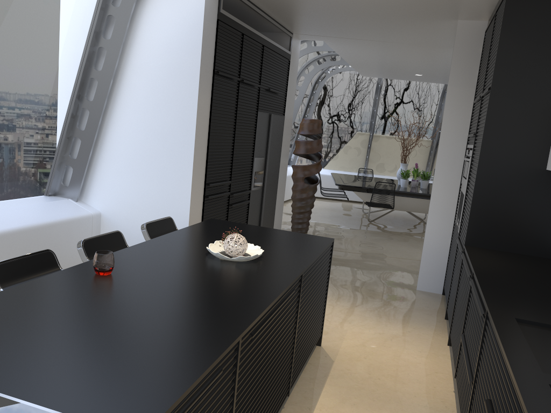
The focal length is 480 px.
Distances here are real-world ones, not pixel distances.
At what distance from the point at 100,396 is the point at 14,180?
11.8ft

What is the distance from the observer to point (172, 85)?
431 centimetres

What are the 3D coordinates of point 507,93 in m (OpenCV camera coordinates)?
(1.74, -0.84, 3.58)

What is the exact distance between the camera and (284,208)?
10.00 m

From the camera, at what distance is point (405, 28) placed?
217 inches

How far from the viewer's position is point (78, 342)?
1578 millimetres

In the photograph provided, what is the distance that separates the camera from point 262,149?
5963 mm

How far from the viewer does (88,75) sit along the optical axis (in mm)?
4481

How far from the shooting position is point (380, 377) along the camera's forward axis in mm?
3302

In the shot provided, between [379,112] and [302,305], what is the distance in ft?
31.4

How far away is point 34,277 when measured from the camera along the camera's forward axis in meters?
2.43

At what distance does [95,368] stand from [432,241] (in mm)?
4435

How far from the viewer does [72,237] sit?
4395 mm

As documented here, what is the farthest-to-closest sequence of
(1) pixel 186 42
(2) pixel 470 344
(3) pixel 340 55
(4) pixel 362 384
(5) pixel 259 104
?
(3) pixel 340 55, (5) pixel 259 104, (1) pixel 186 42, (4) pixel 362 384, (2) pixel 470 344

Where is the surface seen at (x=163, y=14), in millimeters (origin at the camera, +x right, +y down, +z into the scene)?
(-1002, -1712, 4260)

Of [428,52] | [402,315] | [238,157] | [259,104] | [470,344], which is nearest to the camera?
[470,344]

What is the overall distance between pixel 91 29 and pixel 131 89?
626 mm

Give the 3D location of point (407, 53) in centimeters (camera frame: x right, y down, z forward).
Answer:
(194, -225, 702)

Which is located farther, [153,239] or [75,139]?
[75,139]

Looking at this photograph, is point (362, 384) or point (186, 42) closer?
point (362, 384)

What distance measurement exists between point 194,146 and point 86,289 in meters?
2.43

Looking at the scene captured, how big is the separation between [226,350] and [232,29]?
12.4ft
